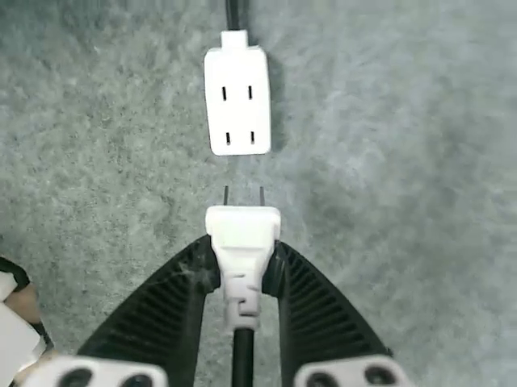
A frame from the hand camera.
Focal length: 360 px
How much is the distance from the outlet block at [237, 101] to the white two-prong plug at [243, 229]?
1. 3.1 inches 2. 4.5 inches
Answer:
1. 3.1 inches
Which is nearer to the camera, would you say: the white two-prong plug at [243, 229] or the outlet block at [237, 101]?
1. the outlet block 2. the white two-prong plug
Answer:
2. the white two-prong plug
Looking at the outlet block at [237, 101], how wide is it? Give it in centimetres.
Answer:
3.0 centimetres
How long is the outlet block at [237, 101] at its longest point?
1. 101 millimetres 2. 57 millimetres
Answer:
2. 57 millimetres
